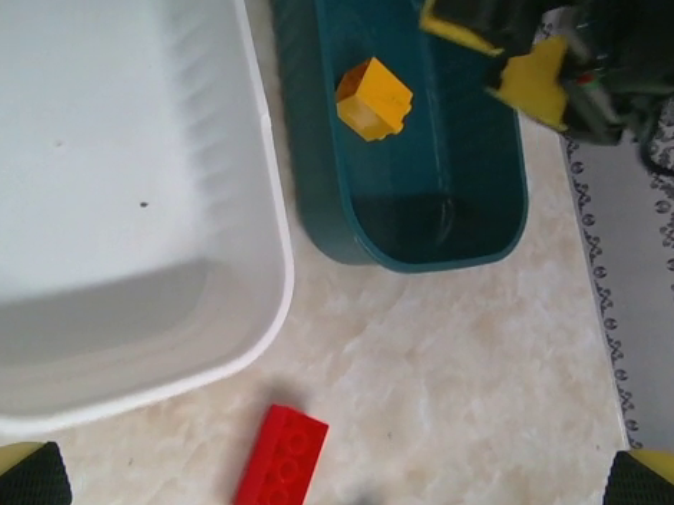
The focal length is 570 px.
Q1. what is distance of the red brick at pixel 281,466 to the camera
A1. ~310 mm

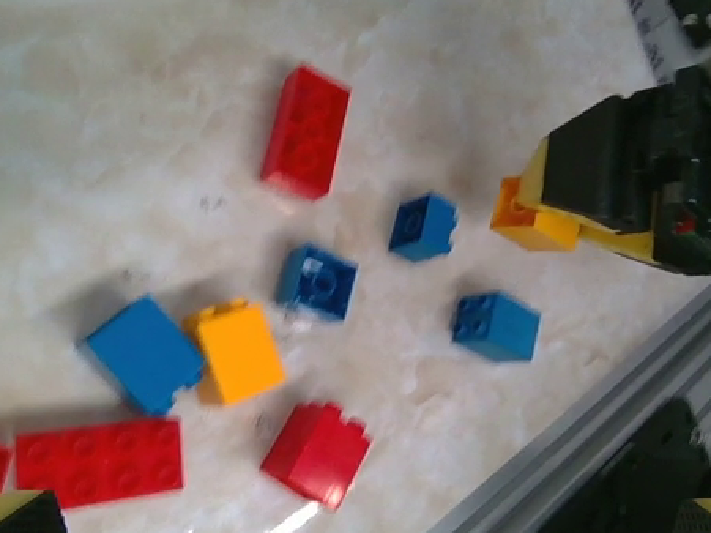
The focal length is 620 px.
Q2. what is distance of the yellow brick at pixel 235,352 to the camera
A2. ~272 mm

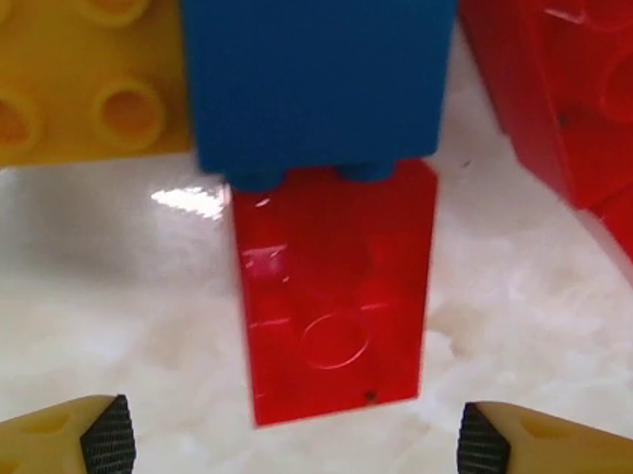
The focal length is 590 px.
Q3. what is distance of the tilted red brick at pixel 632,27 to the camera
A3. ~88 mm

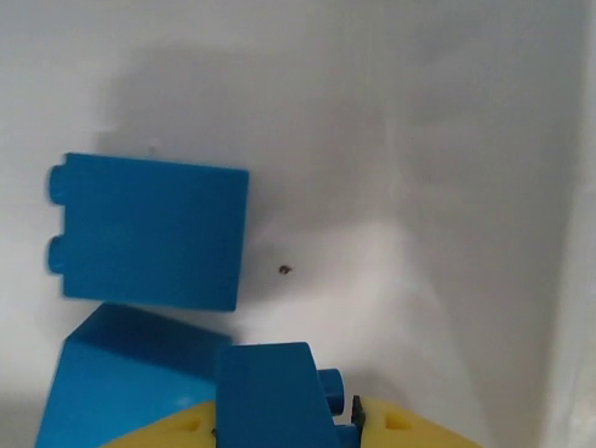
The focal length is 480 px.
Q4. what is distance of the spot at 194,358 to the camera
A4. ~116 mm

